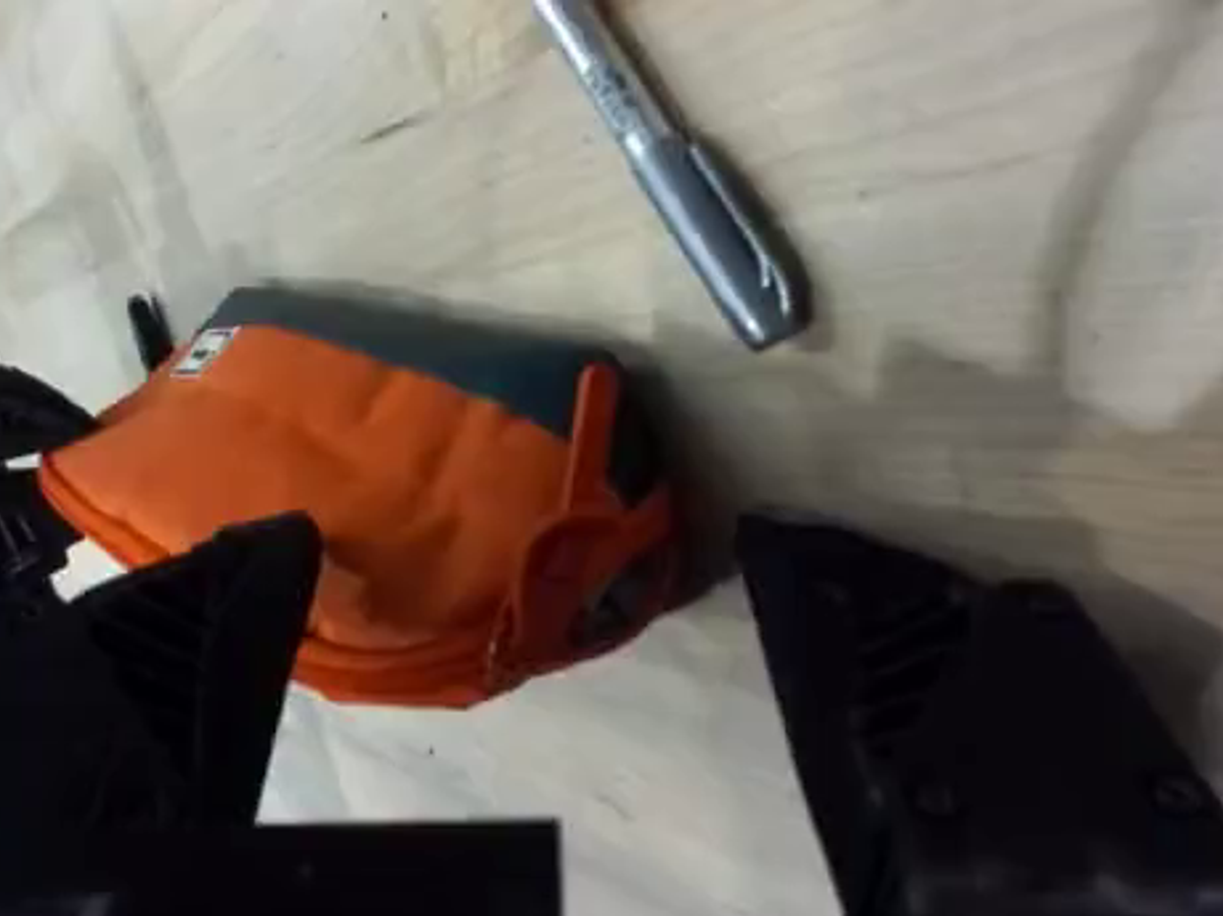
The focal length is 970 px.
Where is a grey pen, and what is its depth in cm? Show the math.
Pixel: (741, 256)
Opposite edges: (640, 183), (700, 143)
Size in pixels = √((700 - 640)² + (183 - 143)²) = 72 px
Physical size ≈ 1.3 cm
Distance from the camera = focal length · physical size / size in pixels = 970 · 1.3 / 72 = 17.5 cm
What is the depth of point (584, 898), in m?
0.337
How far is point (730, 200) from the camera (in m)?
0.184
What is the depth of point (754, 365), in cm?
20.0
